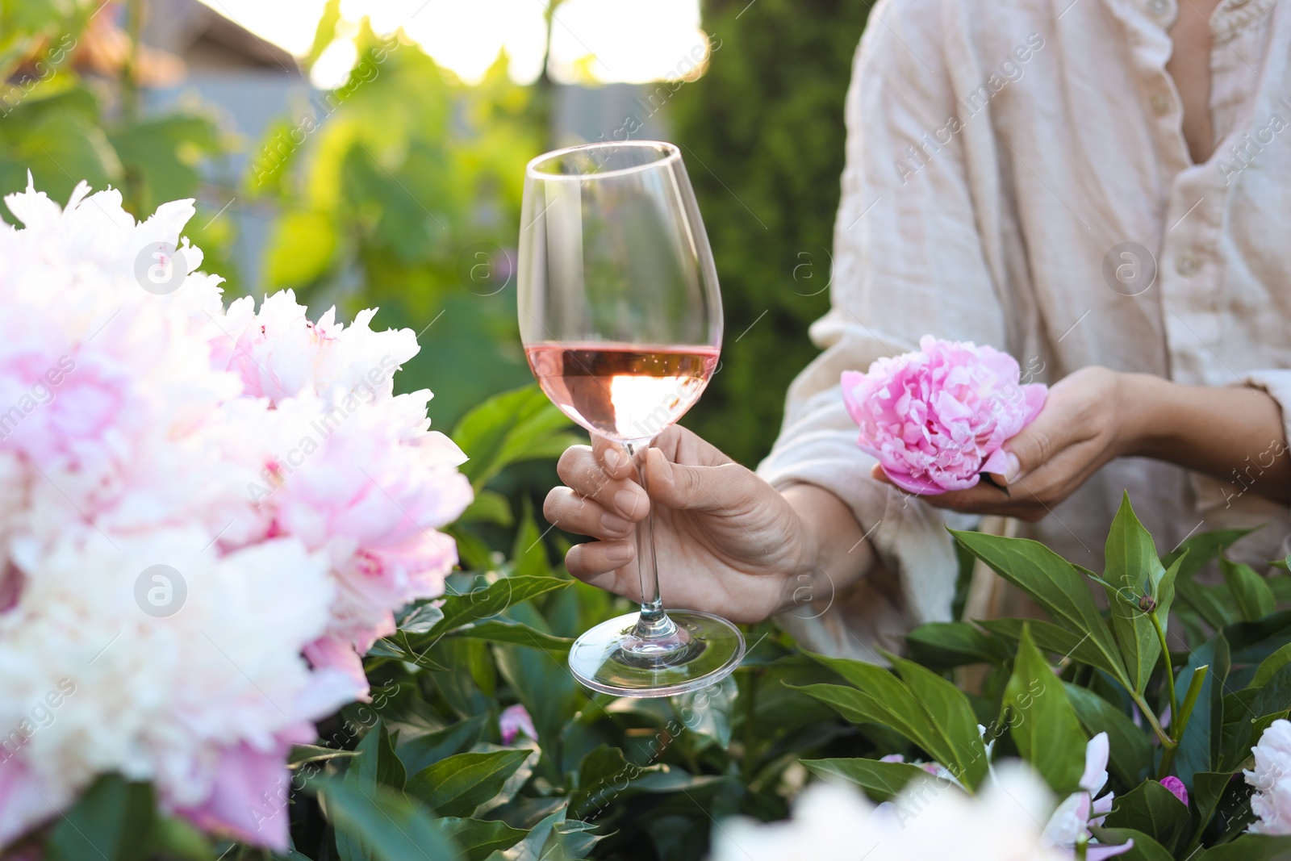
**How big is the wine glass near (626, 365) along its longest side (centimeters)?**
22.6

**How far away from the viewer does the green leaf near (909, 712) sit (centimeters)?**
41.9

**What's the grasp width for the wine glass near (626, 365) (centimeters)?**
7.7

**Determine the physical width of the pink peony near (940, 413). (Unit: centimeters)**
8.7

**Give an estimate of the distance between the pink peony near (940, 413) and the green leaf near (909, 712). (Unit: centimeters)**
17.8

